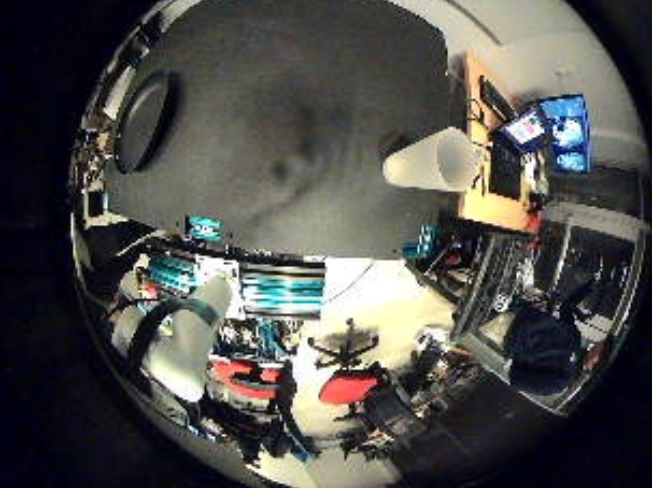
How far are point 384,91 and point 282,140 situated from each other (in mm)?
258

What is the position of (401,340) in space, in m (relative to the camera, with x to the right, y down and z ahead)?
(0.880, 1.277, 1.819)

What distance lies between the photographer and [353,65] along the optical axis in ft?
0.745

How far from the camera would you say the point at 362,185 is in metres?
0.315

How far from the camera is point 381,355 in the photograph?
6.022 ft

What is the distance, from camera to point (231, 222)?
0.312m

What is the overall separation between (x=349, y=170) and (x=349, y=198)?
0.057m

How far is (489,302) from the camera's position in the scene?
448 millimetres

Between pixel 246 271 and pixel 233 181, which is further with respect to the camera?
pixel 246 271

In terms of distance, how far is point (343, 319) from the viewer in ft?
5.052

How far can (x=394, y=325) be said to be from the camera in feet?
5.580

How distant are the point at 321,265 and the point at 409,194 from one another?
309 mm

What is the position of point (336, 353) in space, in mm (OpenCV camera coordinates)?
(59, 1073, 1471)

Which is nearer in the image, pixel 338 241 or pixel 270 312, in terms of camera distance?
pixel 338 241

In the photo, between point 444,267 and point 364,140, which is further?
point 444,267

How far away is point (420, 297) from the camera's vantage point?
5.401 feet

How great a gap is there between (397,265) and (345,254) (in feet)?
4.166
